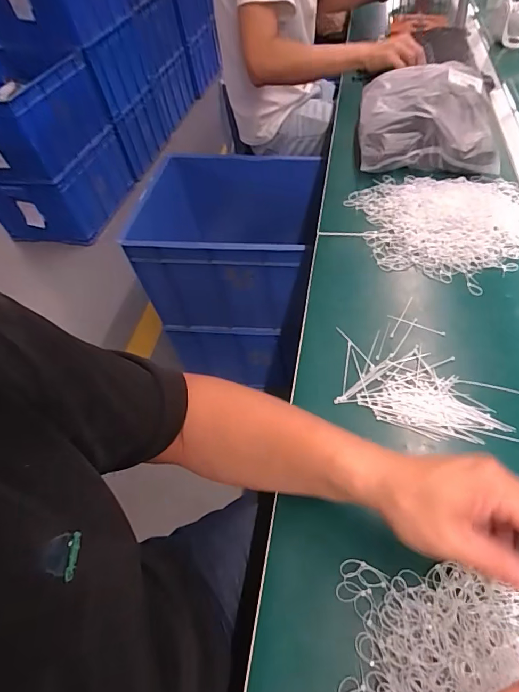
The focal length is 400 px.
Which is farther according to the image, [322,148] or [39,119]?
[39,119]

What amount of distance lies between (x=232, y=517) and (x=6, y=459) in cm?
36.4

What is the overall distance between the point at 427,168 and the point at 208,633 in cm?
79.2

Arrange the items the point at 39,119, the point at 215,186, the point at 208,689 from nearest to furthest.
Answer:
the point at 208,689, the point at 215,186, the point at 39,119

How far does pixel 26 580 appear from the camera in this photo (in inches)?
9.24

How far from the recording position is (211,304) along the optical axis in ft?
3.633

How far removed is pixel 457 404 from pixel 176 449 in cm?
29.7

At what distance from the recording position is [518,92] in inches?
45.57

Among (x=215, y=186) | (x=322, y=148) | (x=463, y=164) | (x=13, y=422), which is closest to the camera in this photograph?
(x=13, y=422)

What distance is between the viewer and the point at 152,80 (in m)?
2.358

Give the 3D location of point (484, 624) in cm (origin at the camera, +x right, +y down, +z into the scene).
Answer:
(17.6, 21.7, 26.0)

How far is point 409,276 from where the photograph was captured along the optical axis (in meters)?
0.554

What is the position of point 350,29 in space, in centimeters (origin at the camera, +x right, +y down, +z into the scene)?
(32.8, -102.2, 138.5)

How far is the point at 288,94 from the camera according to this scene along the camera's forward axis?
1215 mm

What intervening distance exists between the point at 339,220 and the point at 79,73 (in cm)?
171.7

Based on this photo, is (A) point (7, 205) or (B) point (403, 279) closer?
(B) point (403, 279)

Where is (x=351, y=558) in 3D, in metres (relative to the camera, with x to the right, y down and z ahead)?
(0.085, 0.190, 0.323)

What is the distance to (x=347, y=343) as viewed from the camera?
19.16 inches

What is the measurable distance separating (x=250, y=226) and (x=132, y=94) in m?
1.156

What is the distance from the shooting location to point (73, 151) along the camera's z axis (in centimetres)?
184.3

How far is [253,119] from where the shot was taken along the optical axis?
4.104 ft

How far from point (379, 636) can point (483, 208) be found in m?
0.614

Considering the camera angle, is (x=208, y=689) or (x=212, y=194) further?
(x=212, y=194)
